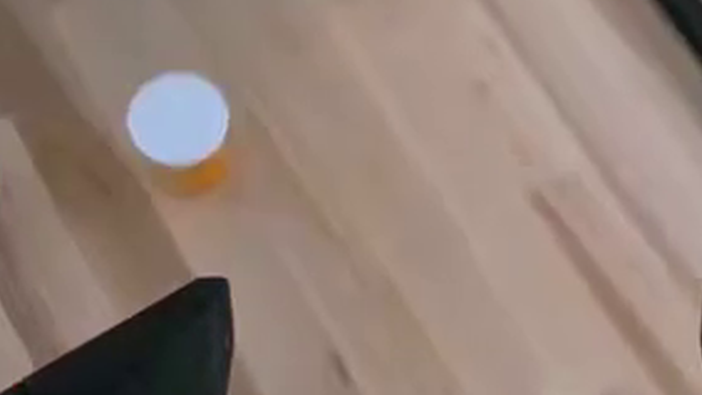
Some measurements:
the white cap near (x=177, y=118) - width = 0.05 metres
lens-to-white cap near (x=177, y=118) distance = 0.37 metres
